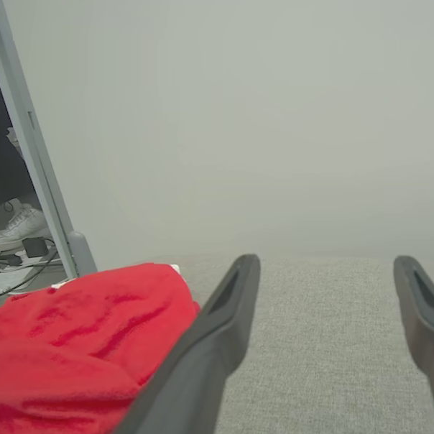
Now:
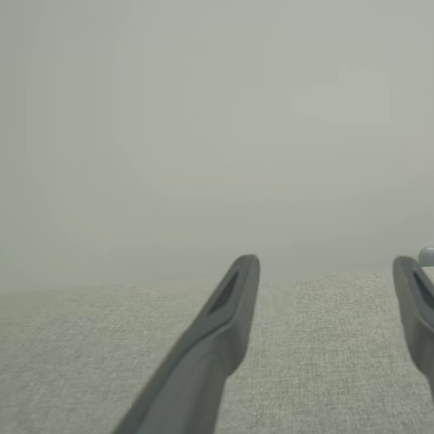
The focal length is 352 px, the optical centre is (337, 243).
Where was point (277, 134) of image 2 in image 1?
[391, 147]
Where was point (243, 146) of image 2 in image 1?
[362, 156]
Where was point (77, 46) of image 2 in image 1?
[247, 75]
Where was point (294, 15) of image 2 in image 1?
[417, 53]
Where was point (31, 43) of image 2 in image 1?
[214, 72]
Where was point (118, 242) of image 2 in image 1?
[254, 226]
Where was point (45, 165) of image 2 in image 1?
[211, 163]
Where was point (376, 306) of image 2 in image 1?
out of view
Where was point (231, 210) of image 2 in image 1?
[345, 207]
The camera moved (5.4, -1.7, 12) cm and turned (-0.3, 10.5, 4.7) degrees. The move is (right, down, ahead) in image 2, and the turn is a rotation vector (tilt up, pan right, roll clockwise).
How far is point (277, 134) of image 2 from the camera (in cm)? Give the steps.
In image 1: (391, 147)
Lens distortion: small
Corrected for the turn = (391, 147) rotated by (0.3, -10.5, -4.7) degrees = (318, 144)
Disparity in x = 318 - 277 = 41 px
Pixels from centre = 318 - 337 = -19 px
Depth = (focal length * move right - pixels from centre * move ahead) / disparity = (352 * 5.4 - (-19) * 12) / 41 = (1900.8 - (-228)) / 41 = 2128.8 / 41 = 51.9 cm
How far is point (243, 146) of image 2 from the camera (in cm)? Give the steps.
In image 1: (362, 156)
Lens distortion: small
Corrected for the turn = (362, 156) rotated by (0.3, -10.5, -4.7) degrees = (290, 154)
Disparity in x = 290 - 243 = 47 px
Pixels from centre = 290 - 337 = -47 px
Depth = (focal length * move right - pixels from centre * move ahead) / disparity = (352 * 5.4 - (-47) * 12) / 47 = (1900.8 - (-564)) / 47 = 2464.8 / 47 = 52.4 cm
